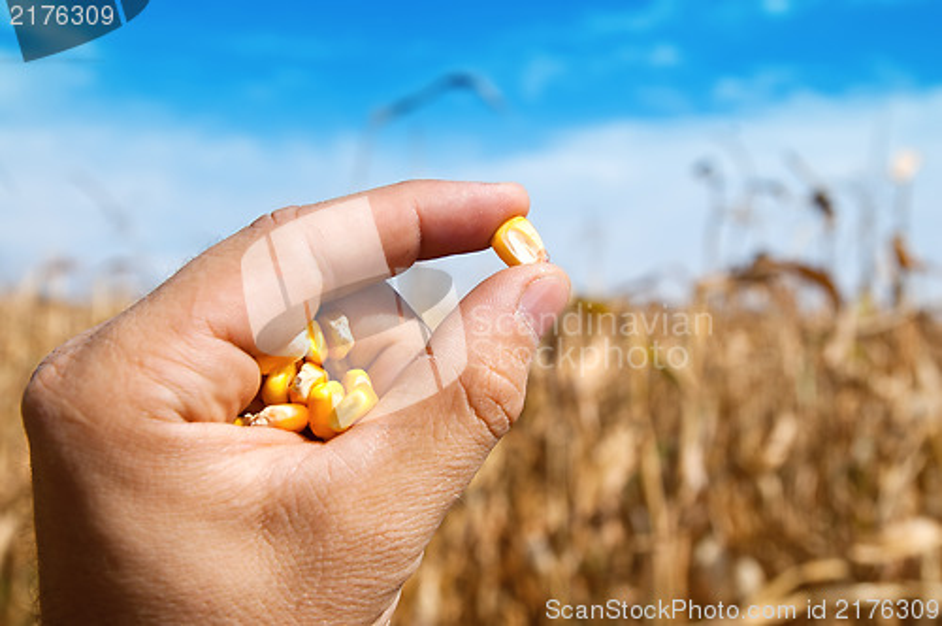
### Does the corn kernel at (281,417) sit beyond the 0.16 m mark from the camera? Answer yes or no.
Yes

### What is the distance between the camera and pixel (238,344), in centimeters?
Approximately 24.7 cm

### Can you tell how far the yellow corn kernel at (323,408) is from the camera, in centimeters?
Approximately 25.9 cm

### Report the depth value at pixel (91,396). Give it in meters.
Approximately 0.237 m

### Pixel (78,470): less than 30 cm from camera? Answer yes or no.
Yes

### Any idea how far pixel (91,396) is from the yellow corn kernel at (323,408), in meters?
Approximately 0.045 m

